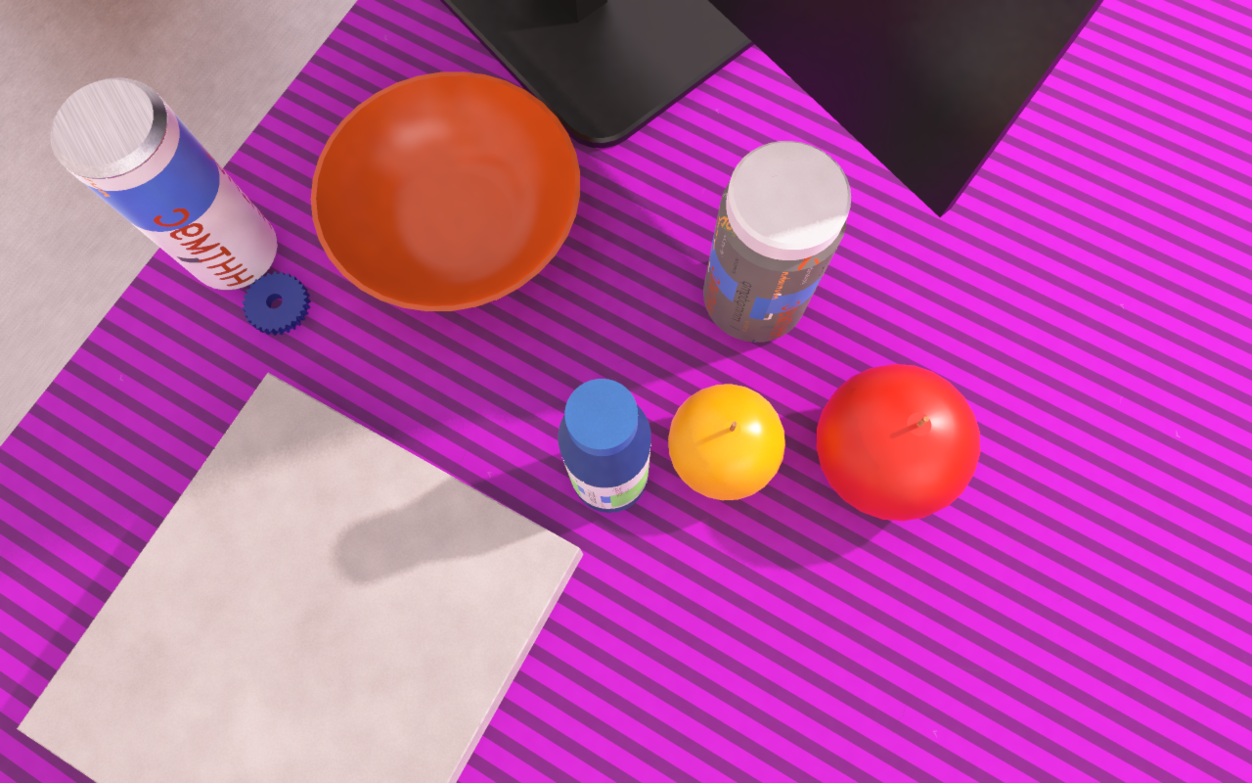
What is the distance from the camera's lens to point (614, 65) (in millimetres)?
535

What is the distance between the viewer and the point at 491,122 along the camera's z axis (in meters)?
0.51

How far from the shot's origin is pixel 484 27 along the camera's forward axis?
544mm

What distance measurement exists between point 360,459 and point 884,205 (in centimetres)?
34.2

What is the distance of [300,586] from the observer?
16.55 inches

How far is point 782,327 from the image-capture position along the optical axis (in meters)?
0.47

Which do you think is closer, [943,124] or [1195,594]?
[943,124]

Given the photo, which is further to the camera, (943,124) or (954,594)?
(954,594)

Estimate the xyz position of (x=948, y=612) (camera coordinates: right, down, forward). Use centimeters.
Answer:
(17.1, 11.7, 44.7)

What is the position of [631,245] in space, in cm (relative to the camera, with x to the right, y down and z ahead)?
(0.3, -8.9, 51.0)

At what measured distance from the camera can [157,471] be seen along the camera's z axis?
473mm

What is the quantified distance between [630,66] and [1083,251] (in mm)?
300

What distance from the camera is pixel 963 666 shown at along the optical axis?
1.442 feet

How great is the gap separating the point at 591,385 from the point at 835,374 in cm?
19.3

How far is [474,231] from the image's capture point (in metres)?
0.51

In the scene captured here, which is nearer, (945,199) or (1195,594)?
(945,199)

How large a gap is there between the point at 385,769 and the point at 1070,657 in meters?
0.35
